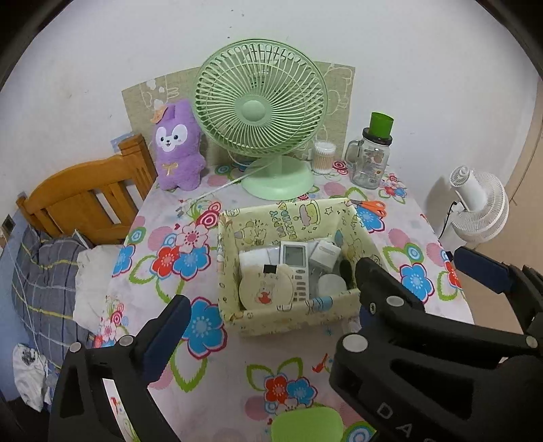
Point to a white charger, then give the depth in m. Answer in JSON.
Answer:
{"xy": [324, 253], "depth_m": 0.317}

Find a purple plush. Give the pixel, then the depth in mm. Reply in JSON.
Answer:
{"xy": [176, 146], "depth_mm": 408}

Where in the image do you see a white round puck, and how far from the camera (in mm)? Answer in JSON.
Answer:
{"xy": [331, 284], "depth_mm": 290}

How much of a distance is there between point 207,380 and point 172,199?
1.327 ft

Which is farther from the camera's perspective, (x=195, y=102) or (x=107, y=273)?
(x=107, y=273)

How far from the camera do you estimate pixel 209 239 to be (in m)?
0.383

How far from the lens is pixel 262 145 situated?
12.45 inches

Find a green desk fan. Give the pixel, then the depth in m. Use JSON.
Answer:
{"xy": [261, 112], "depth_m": 0.262}

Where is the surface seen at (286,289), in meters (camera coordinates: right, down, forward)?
(0.017, 0.069, 0.271)

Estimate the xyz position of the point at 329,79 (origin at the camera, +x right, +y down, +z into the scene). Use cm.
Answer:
(13.5, -38.6, 38.6)

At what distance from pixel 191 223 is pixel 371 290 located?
1.297ft

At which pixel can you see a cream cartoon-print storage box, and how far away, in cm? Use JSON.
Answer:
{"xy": [299, 315], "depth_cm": 20.0}

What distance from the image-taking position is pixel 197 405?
199 millimetres

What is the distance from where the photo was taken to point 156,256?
0.358 meters

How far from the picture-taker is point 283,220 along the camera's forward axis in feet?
1.016

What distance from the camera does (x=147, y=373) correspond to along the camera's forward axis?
0.058 m

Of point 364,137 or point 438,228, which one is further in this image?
point 438,228

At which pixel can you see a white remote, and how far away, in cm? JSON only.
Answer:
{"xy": [295, 258], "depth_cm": 31.8}

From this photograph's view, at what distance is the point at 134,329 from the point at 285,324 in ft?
0.824

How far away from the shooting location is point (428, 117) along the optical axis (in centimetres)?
43.5

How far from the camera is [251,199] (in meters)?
0.455

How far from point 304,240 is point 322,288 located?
0.092 meters

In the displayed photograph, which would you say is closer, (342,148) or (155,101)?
(155,101)
